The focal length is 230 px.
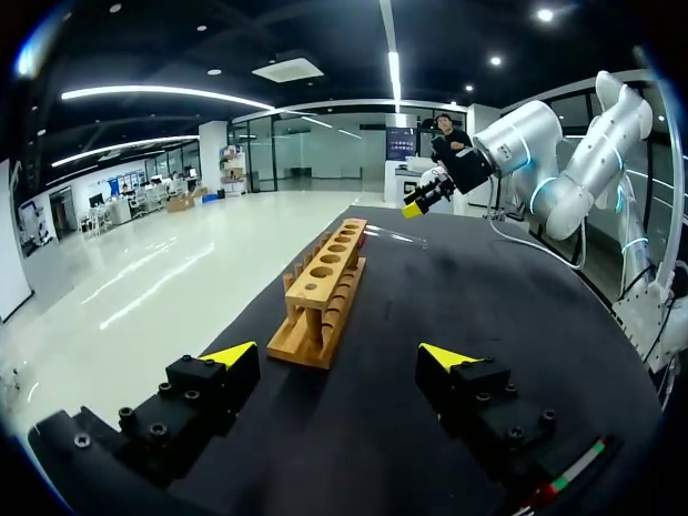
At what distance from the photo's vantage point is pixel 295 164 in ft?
19.922

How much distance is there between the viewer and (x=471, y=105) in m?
4.040

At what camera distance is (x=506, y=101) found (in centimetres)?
328.2

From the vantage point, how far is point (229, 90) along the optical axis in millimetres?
3521

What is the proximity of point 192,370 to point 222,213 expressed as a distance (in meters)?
5.258

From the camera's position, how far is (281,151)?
5950 mm

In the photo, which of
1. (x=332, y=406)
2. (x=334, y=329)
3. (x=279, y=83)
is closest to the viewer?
(x=332, y=406)

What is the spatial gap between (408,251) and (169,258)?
3.338m

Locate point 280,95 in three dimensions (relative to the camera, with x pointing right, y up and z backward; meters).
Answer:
(-1.530, 3.864, -4.448)

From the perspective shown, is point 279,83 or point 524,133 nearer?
point 524,133

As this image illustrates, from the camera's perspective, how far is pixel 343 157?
5920 mm

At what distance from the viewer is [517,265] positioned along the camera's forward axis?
426 mm

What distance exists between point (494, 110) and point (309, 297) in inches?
239.43

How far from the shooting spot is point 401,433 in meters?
0.146

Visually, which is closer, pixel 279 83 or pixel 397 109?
pixel 279 83

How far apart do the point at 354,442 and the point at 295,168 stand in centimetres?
666.2

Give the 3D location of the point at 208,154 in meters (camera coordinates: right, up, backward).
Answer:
(-3.943, 3.003, -5.472)

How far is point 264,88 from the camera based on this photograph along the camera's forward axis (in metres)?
3.857

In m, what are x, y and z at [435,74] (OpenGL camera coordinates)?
(1.701, 3.465, -3.144)

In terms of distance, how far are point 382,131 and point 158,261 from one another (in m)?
5.819

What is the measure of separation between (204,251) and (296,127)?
15.164 feet

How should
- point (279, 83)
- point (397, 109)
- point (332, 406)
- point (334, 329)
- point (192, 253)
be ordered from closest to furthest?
point (332, 406)
point (334, 329)
point (192, 253)
point (279, 83)
point (397, 109)
